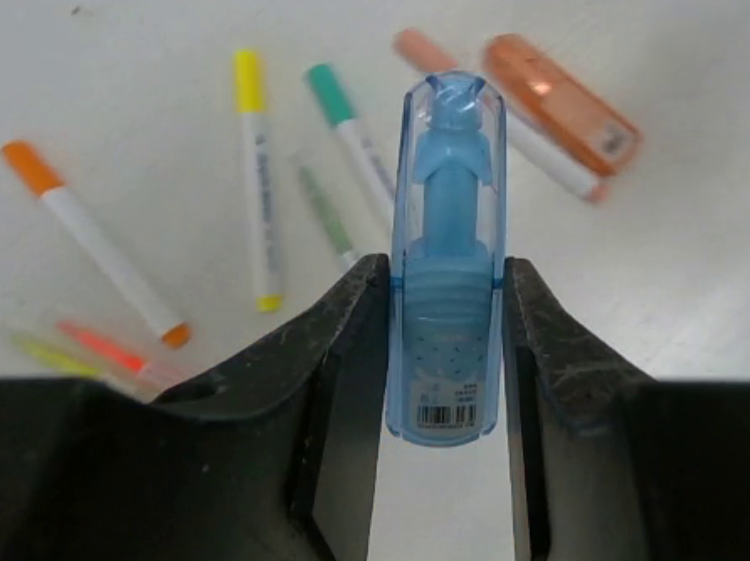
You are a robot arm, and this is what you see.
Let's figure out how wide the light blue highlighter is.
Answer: 2.5 cm
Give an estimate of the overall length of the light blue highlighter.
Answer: 8.3 cm
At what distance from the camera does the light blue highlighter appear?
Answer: 13.9 cm
